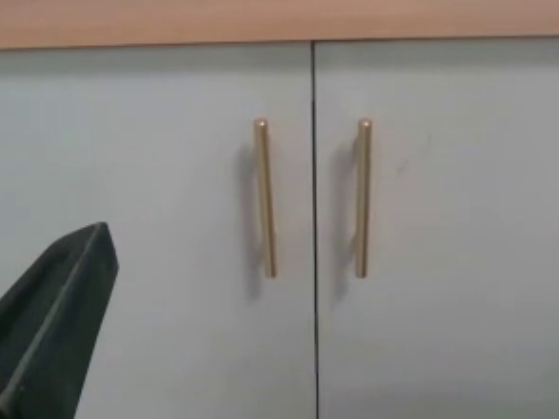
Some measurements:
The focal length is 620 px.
Query: Between the spot at pixel (451, 65) and the cupboard doors at (493, 298), which is at greater depth?
Result: The cupboard doors at (493, 298).
Query: If I'm looking through this camera, how far away is the spot at pixel (359, 353)?
Result: Around 0.655 m.
Query: What's the depth of the spot at pixel (472, 247) in this frame?
Result: Around 0.580 m.
Query: Does the spot at pixel (385, 309) or the spot at pixel (463, 158) sit farther from the camera?
Result: The spot at pixel (385, 309).
Query: please estimate depth for the spot at pixel (241, 192)
Result: Around 0.561 m.
Query: If you measured straight from the cupboard doors at (493, 298) to the spot at pixel (385, 309) with a ruler, what would you get?
Result: Around 0.110 m.
